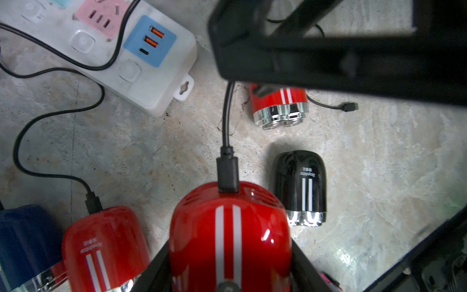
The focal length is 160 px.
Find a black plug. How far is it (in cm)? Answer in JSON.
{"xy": [227, 161], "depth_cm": 8.0}
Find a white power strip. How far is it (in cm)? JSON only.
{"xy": [148, 76], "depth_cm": 14.1}
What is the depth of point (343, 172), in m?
0.196
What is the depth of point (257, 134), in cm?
18.3
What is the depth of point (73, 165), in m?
0.153
